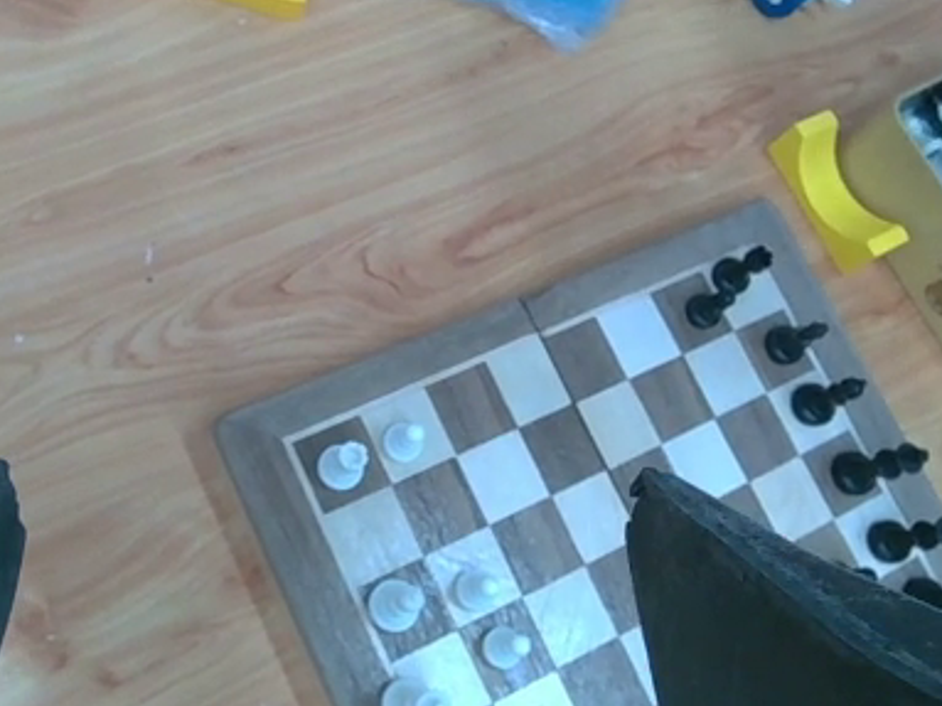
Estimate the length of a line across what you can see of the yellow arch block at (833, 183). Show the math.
Physical size ≈ 7.5 cm
Edge pixels: (797, 123), (876, 256)
Apparent size = sqrt((876 - 797)^2 + (256 - 123)^2) = 155 px
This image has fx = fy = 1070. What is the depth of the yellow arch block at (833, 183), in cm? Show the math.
Depth = focal length * physical size / apparent size = 1070 * 7.5 / 155 = 51.8 cm
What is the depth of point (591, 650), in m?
0.420
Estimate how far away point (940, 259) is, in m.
0.508
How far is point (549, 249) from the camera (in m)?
0.496
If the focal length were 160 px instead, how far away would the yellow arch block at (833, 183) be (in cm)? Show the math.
Depth = focal length * physical size / apparent size = 160 * 7.5 / 155 = 7.7 cm
